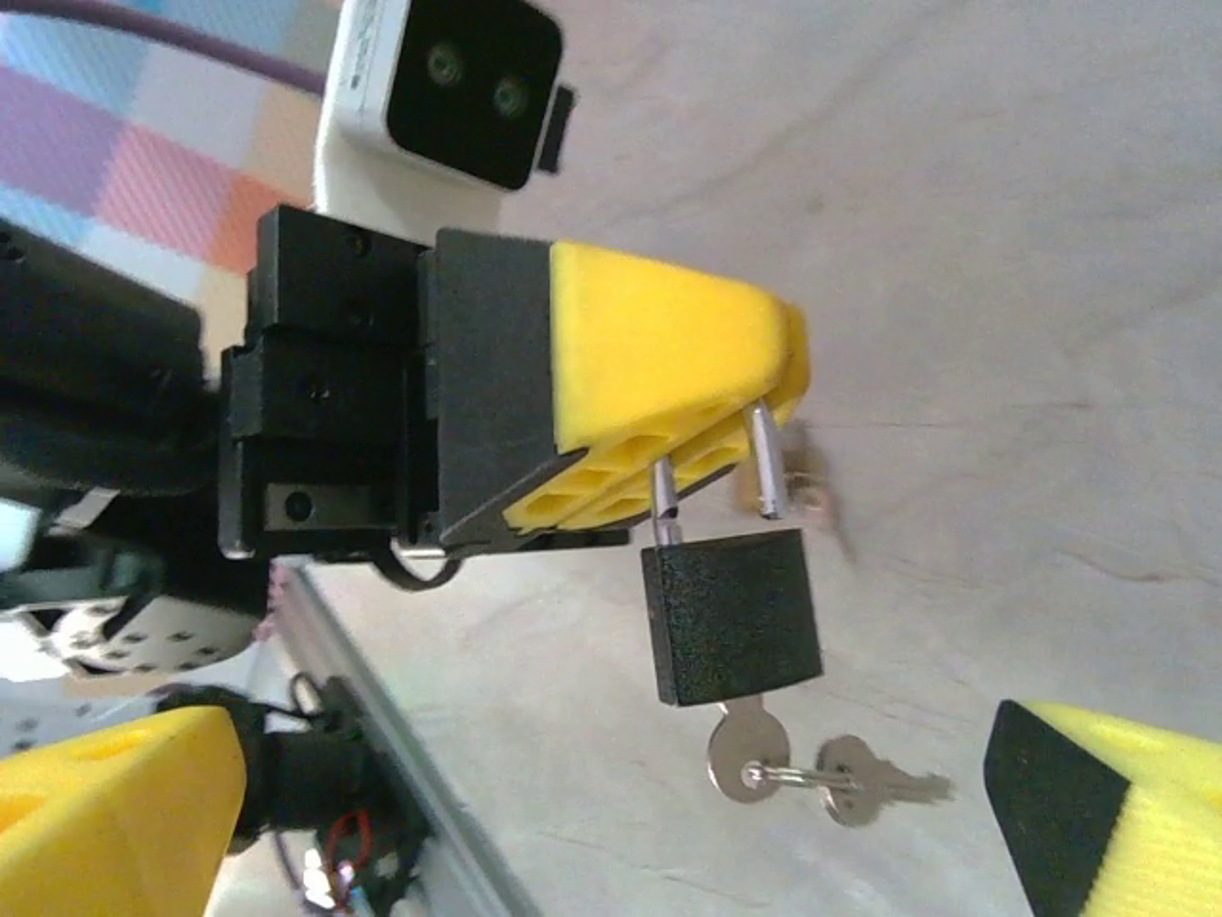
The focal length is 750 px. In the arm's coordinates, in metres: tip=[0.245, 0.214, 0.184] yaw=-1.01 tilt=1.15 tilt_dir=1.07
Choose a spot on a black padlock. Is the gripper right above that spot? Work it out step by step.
Black padlock: pixel (732, 606)
Spot straight below the gripper: (1101, 785)
Gap right in the image: about -0.008 m
Gap up in the image: about 0.026 m
Image right, in the arm's axes = (cos(yaw), sin(yaw)) = (cos(-1.01), sin(-1.01)) = (0.532, -0.847)
Image up, in the arm's axes = (-sin(yaw), cos(yaw)) = (0.847, 0.532)
Move = gap right * image right + gap up * image up = -0.008 * (0.532, -0.847) + 0.026 * (0.847, 0.532) = (0.018, 0.021) m
Target = tip + move = (0.245, 0.214) + (0.018, 0.021) = (0.263, 0.235) m
Length of the move = sqrt(0.018^2 + 0.021^2) = 0.028 m
Lined up (within 0.02 m)? 0.028 >= 0.02, so no
